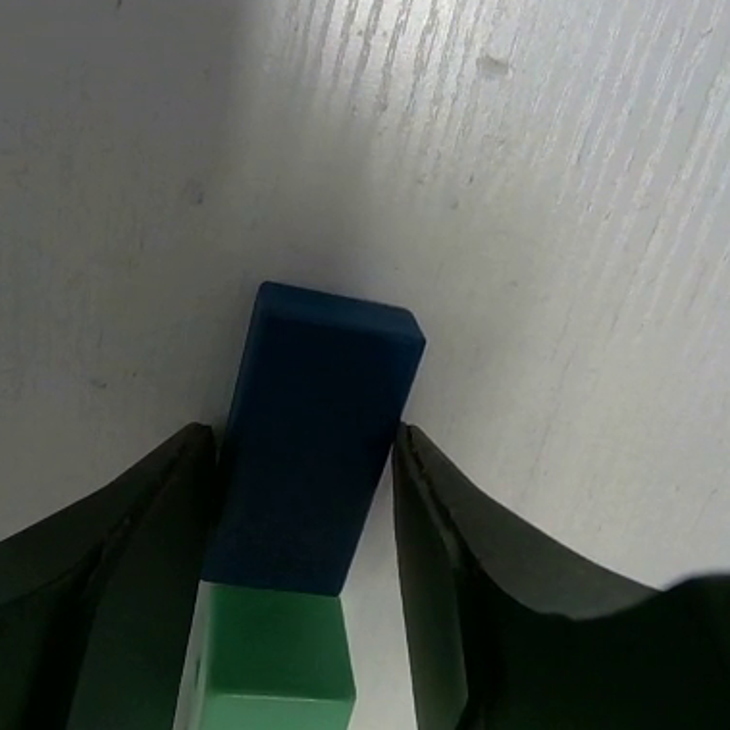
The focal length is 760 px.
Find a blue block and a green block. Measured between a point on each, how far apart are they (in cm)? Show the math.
Blue block: pixel (330, 363), depth ≈ 13.2 cm
Green block: pixel (276, 680), depth ≈ 14.6 cm
Offset in the image plane ≈ 6.3 cm
Depth offset = 14.6 - 13.2 = 1.4 cm
Total distance = √(offset in the image plane² + depth offset²) = √(6.3² + 1.4²) = 6.5 cm
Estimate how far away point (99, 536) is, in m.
0.09
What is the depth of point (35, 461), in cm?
14.8
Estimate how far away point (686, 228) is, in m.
0.14
